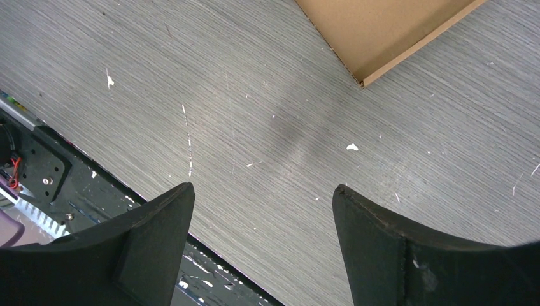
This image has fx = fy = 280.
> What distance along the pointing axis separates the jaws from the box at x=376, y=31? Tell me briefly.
15.9 cm from the fingertips.
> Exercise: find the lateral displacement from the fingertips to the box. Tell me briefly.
That's 10.1 cm to the right.
